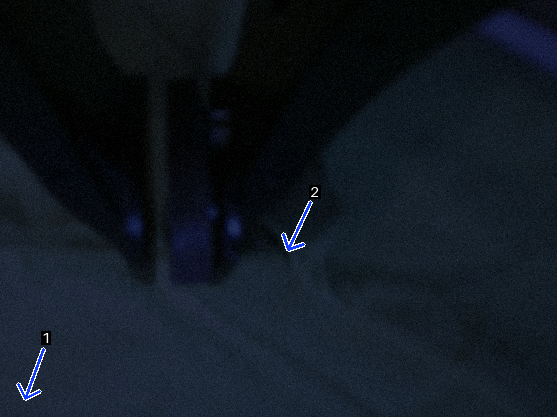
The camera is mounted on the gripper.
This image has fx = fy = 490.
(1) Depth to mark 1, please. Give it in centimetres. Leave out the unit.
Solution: 12.8
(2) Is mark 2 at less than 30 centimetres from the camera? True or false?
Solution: True
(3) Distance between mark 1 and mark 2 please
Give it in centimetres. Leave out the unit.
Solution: 8.7
